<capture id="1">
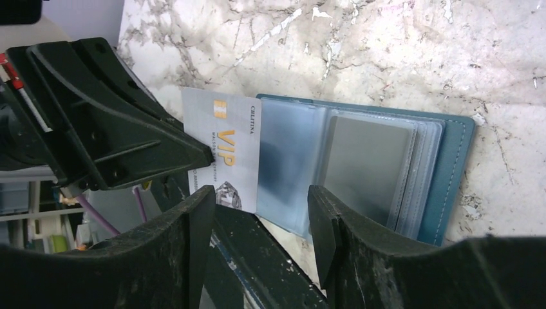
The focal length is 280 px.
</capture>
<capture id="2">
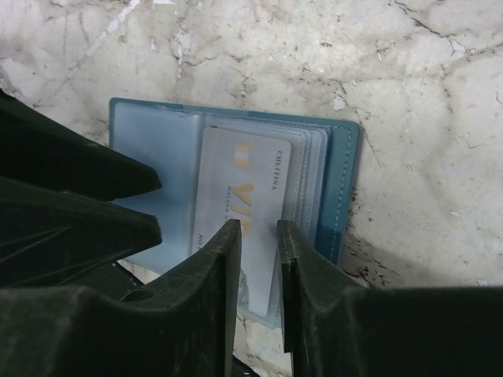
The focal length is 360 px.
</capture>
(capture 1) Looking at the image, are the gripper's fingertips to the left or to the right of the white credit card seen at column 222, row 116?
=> right
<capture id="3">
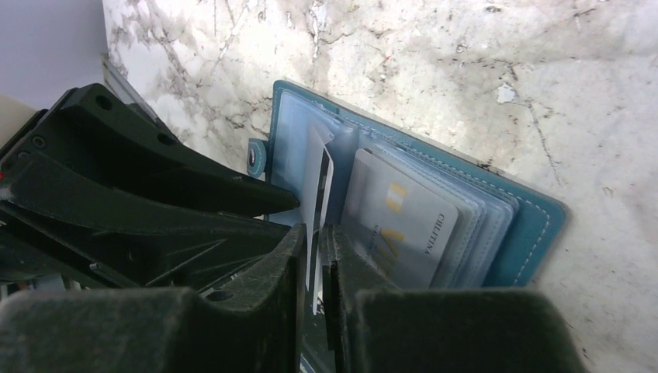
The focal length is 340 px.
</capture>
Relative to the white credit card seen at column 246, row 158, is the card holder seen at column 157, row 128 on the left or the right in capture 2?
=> left
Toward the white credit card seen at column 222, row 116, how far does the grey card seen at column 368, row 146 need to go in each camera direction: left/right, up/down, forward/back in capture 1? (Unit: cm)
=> left 8.8 centimetres, up 1.9 centimetres, forward 0.9 centimetres
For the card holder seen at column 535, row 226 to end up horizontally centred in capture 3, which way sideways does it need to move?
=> left
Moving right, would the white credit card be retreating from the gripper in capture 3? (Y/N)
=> Y
